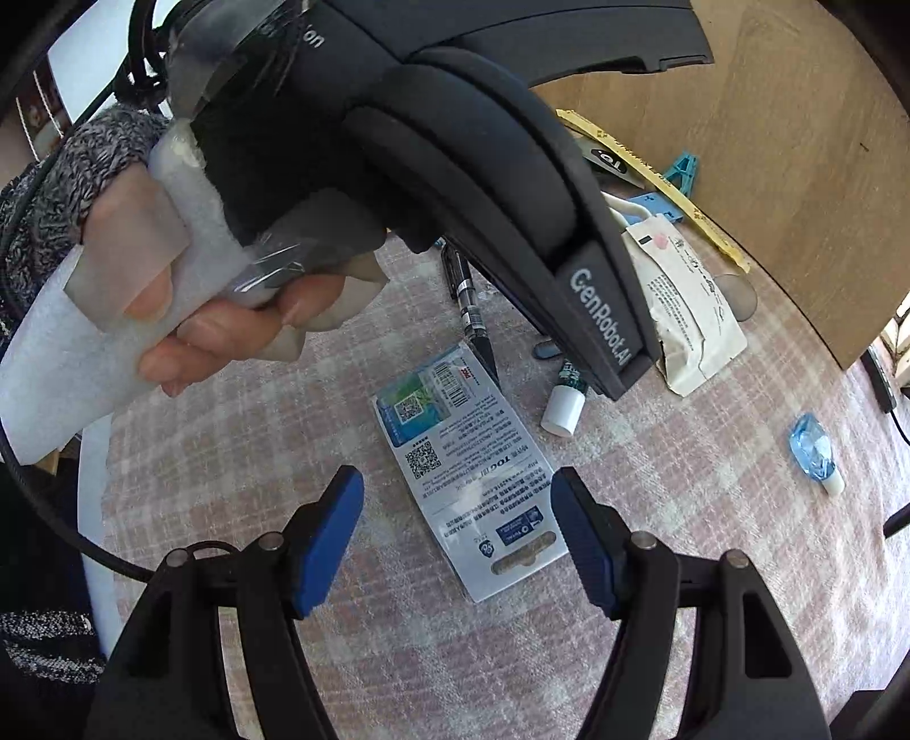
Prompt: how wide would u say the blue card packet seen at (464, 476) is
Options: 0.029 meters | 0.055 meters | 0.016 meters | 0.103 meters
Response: 0.055 meters

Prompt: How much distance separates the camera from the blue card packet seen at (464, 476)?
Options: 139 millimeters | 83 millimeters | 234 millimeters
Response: 139 millimeters

